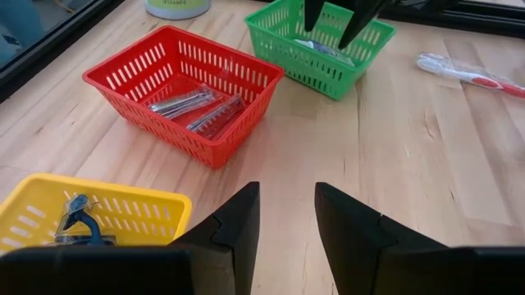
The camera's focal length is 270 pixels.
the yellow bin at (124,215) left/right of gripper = Left.
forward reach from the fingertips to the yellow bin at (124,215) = 62 mm.
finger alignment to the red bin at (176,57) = 113 mm left / 51 mm up.
